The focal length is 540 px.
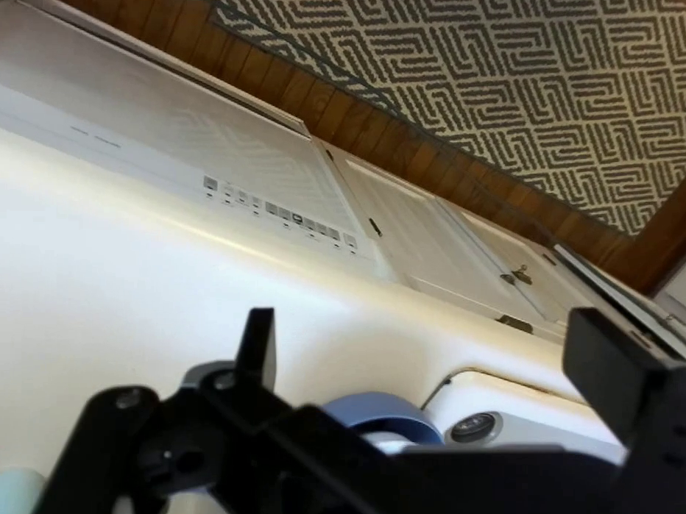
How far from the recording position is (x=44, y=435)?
0.530 metres

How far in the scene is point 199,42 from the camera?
1202 mm

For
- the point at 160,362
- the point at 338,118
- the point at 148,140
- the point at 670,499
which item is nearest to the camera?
the point at 670,499

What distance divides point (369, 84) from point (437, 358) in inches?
34.88

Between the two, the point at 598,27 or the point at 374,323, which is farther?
the point at 598,27

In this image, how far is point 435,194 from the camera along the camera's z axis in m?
1.409

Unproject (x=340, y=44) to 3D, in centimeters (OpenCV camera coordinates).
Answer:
(-0.7, -49.2, 125.6)

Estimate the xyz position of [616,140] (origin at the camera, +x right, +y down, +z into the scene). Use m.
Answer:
(0.766, -0.329, 1.561)

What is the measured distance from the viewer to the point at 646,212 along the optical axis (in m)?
1.723

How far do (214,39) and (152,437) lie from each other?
124.6 cm

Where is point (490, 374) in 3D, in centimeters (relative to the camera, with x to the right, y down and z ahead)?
(17.2, 13.8, 64.0)

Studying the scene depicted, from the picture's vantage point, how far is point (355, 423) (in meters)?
0.541

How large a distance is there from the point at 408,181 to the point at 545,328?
0.694 metres

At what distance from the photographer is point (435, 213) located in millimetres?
1215

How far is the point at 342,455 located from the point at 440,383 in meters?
0.559

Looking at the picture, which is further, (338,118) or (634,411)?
(338,118)

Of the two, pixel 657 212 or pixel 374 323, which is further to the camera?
pixel 657 212

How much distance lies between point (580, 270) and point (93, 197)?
1.307 m

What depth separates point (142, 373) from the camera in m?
0.516

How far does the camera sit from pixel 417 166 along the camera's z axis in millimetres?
1445

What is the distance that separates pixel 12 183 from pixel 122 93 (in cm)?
42.5

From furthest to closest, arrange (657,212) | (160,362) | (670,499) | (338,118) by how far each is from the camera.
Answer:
(657,212) → (338,118) → (160,362) → (670,499)

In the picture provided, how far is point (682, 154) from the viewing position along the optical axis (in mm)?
1647
